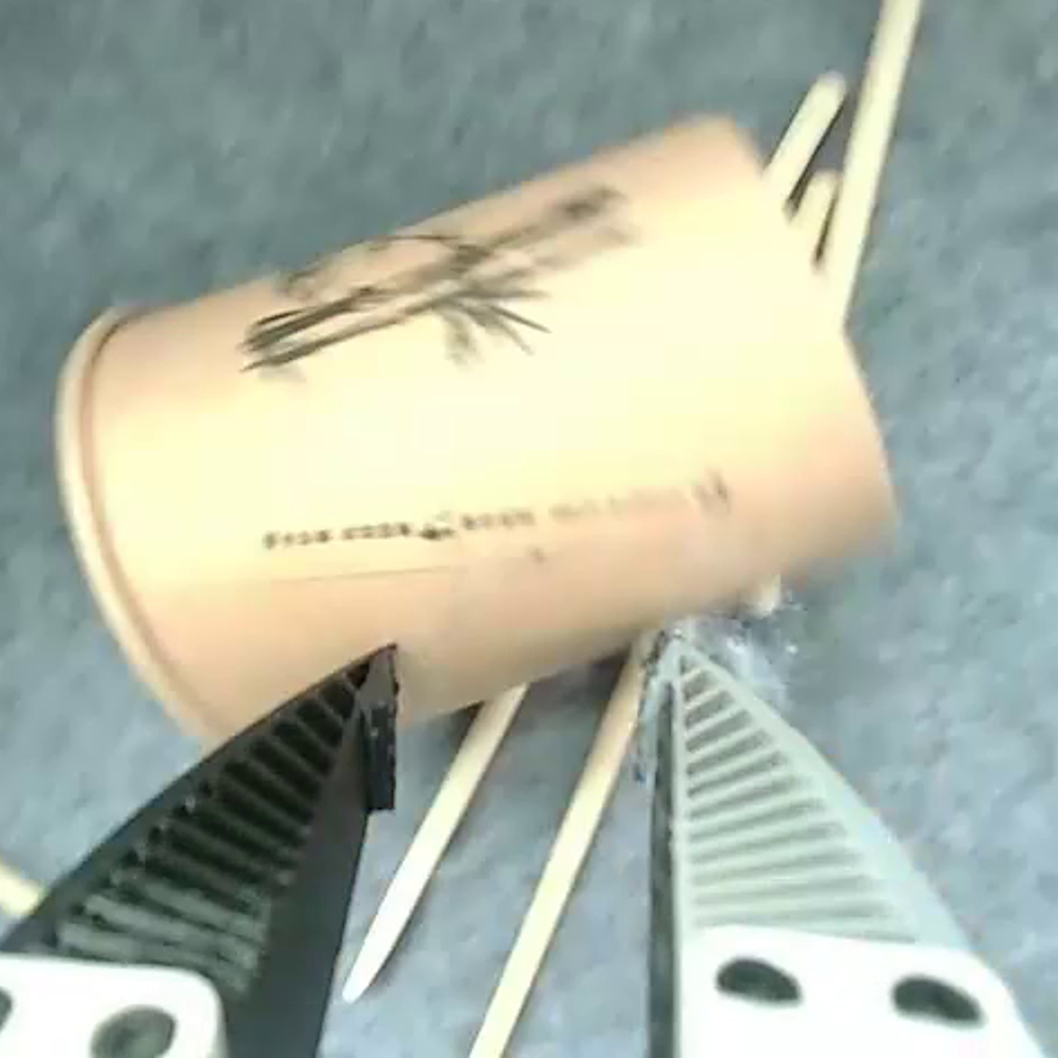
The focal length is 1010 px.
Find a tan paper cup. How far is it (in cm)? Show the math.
Position in the image: (517, 432)
Endpoints: (91, 576), (837, 326)
Size in the image = √((837 − 91)² + (576 − 326)²) = 787 px
Physical size ≈ 10.5 cm
Distance = focal length × physical size ÷ size in the image = 1010 × 10.5 ÷ 787 = 13.5 cm
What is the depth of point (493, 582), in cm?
13.8
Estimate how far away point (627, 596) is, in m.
0.143
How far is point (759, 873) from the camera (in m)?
0.087
